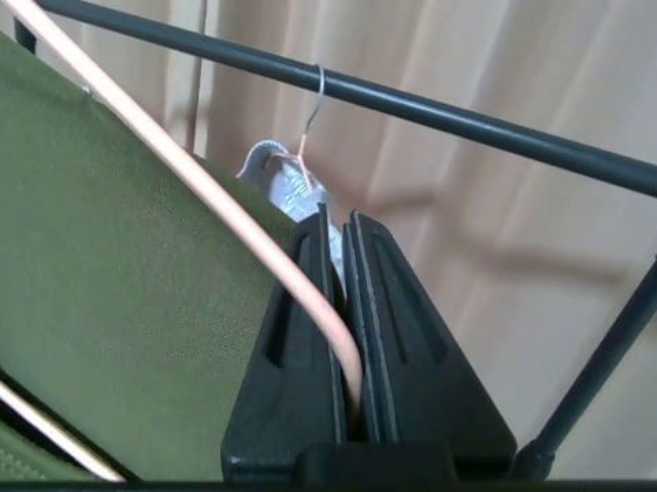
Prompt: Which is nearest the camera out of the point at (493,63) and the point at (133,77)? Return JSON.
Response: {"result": "point at (493,63)"}

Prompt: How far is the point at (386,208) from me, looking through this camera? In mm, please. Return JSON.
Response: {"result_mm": 664}

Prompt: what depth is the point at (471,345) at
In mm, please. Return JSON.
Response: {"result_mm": 724}

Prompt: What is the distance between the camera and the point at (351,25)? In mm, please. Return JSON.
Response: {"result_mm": 573}

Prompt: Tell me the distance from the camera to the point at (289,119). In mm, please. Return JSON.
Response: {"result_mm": 628}

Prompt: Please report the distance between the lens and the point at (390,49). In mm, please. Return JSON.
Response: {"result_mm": 569}

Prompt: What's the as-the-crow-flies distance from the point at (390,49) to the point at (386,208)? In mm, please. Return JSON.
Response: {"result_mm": 217}

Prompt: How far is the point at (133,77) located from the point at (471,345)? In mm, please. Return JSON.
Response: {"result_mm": 668}

